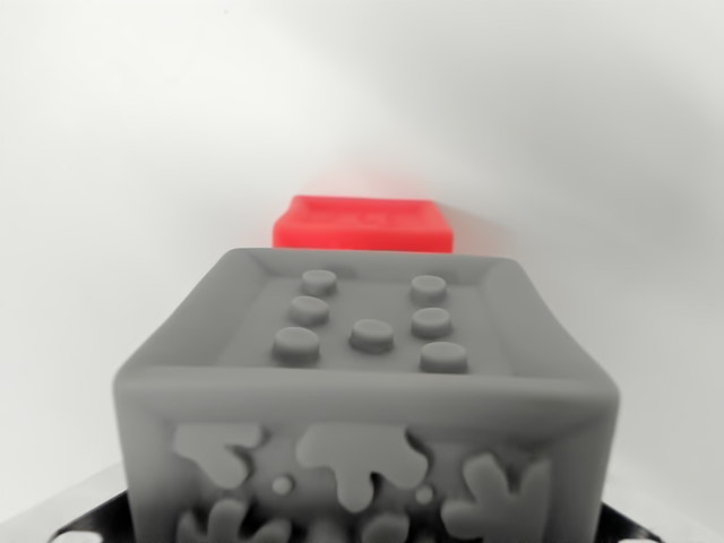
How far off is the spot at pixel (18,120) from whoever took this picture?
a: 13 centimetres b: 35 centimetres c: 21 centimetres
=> c
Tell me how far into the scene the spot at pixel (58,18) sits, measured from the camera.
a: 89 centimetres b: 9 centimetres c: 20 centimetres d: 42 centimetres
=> c
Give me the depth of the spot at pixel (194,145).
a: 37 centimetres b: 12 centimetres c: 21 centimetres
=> c
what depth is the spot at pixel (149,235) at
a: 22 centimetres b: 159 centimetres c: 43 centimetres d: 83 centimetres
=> a
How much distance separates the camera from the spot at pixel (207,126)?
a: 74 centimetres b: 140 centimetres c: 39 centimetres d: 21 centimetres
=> d
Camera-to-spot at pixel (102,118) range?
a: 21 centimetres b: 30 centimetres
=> a
